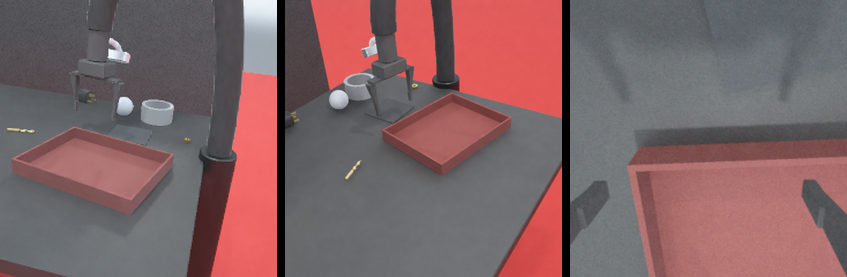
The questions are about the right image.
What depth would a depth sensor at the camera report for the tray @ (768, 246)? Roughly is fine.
24cm
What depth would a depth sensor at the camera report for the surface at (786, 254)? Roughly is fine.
24cm
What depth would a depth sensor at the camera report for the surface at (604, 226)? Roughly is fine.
24cm
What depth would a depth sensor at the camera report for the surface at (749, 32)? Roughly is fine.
18cm
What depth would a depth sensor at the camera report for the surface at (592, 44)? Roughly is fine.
19cm
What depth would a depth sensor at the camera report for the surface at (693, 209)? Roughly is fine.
23cm
